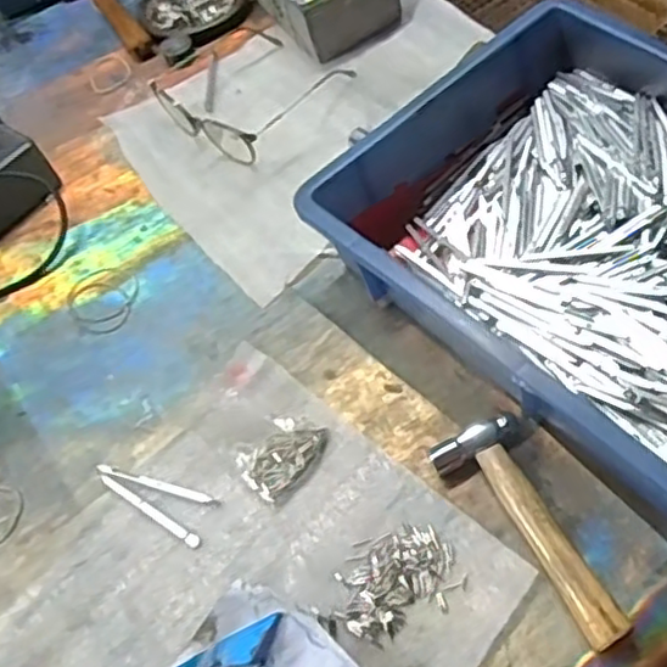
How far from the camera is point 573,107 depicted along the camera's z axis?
60.1 cm

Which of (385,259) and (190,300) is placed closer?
(385,259)

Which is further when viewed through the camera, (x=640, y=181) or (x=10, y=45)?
(x=10, y=45)

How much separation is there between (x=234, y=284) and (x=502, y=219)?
0.21 metres

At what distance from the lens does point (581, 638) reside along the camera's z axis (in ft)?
1.37

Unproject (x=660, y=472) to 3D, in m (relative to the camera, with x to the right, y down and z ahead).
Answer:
(0.173, 0.074, 0.388)

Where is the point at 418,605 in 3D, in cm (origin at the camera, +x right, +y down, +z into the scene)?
(5.2, 16.0, 45.5)

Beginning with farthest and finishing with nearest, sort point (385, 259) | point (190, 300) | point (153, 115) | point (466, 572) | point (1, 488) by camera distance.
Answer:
1. point (153, 115)
2. point (190, 300)
3. point (1, 488)
4. point (385, 259)
5. point (466, 572)

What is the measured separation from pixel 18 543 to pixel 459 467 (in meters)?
0.29

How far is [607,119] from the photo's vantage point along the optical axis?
580 mm

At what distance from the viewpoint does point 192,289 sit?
24.68 inches

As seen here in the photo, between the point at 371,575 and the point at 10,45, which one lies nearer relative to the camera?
the point at 371,575

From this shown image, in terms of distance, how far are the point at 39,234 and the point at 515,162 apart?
398 mm

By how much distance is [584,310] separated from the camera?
49.4 centimetres

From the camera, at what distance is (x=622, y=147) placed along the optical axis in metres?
0.56

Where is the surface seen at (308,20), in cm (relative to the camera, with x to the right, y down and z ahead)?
(-1.9, -27.9, 70.0)

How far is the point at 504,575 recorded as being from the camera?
1.467 feet

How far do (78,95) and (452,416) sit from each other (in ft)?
1.64

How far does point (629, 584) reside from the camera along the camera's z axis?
1.412ft

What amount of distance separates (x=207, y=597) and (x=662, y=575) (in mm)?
271

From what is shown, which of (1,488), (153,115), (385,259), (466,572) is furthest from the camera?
(153,115)

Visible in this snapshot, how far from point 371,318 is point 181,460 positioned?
16.4 centimetres

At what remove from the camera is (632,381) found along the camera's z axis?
459 mm
